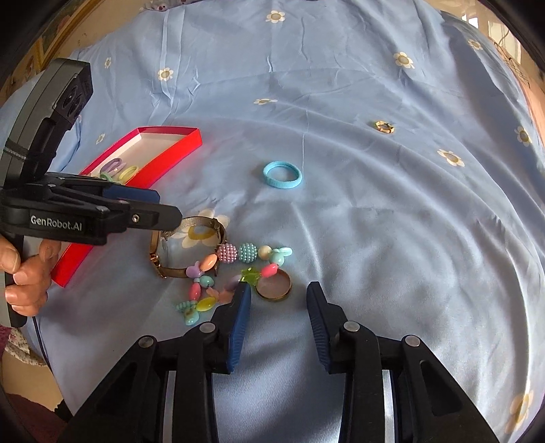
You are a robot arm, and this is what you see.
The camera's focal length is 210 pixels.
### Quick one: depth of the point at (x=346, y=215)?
15.7 cm

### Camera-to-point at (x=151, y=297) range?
12.3 cm

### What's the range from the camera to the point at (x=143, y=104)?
42.4 cm

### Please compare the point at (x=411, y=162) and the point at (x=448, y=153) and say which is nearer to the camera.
The point at (x=411, y=162)

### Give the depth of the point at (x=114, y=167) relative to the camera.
26.5 cm

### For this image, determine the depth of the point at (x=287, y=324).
10.9 cm

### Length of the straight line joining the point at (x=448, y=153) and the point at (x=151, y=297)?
38.4 cm

